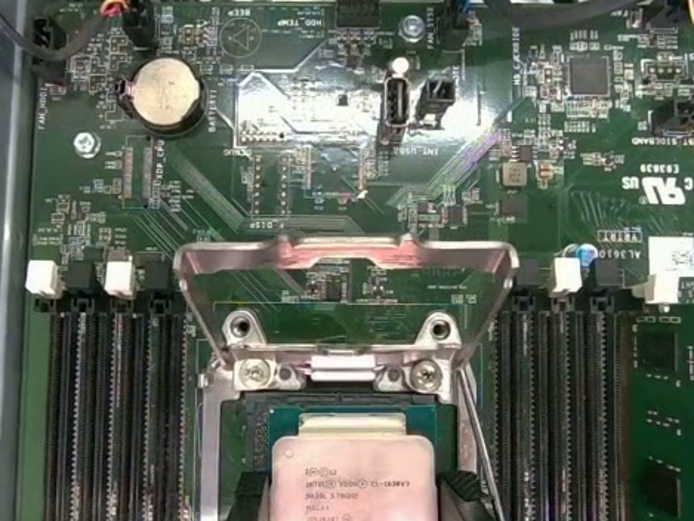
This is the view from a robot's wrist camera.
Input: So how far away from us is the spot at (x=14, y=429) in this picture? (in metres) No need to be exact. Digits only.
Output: 0.16
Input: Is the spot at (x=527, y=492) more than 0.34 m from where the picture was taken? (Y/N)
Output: N
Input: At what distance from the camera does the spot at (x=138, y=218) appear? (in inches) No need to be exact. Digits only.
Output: 7
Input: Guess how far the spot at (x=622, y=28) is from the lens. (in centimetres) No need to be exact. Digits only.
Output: 18
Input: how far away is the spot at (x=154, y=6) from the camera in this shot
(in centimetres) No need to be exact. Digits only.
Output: 17
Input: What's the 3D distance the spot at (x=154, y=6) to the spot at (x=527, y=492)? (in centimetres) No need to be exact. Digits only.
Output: 18
